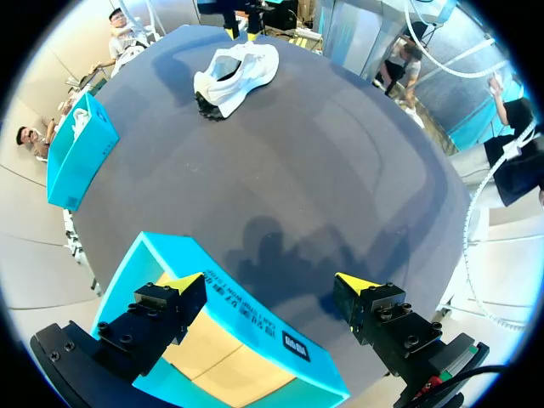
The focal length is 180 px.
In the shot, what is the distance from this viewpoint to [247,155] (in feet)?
1.138

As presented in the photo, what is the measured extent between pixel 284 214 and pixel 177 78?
1.802 ft

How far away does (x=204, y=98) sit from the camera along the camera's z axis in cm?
31.3

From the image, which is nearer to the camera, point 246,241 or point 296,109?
point 246,241

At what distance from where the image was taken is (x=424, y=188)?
1.087ft

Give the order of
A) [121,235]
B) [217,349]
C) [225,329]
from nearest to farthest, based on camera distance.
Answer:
[225,329] < [217,349] < [121,235]

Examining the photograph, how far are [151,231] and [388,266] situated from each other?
0.499 m

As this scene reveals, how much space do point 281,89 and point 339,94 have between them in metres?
0.154

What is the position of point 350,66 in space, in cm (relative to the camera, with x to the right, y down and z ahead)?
(39.5, -69.7, 61.5)

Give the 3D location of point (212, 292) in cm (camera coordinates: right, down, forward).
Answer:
(-7.3, 10.8, 20.3)

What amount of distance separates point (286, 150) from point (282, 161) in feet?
0.092

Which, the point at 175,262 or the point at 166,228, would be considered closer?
the point at 175,262

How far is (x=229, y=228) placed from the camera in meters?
0.320

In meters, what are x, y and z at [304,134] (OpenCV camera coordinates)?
(0.073, -0.156, 0.355)

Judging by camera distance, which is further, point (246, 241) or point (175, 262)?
point (246, 241)

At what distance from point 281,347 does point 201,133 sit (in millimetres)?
430

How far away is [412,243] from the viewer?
1.008ft

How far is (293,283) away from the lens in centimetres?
29.9

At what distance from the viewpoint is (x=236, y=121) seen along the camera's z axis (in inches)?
14.34

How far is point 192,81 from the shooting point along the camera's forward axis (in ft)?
1.324

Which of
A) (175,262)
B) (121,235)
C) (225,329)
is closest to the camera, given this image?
(225,329)

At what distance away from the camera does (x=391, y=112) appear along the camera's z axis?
1.225 feet

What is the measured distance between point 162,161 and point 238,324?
0.366 m
